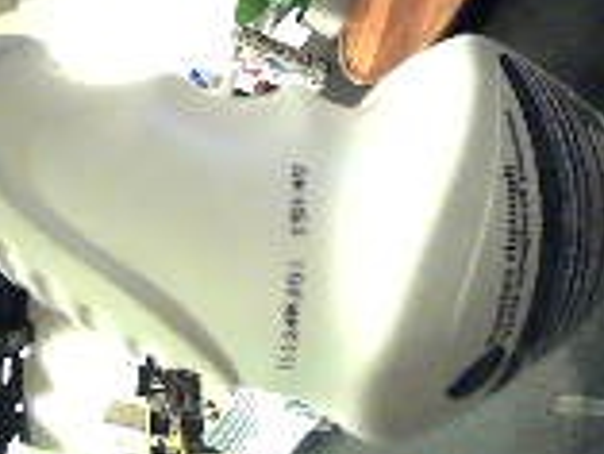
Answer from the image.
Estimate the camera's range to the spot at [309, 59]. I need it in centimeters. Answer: It's about 46.3 cm away.
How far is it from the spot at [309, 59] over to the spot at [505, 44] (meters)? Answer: My estimate is 0.385 m.
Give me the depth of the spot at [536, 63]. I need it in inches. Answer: Depth: 5.2 in.
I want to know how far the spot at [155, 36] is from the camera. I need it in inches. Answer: 32.1 in or so.
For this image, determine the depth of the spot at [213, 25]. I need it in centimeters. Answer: It's roughly 74.6 cm from the lens.
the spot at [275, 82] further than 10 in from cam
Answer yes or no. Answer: Yes
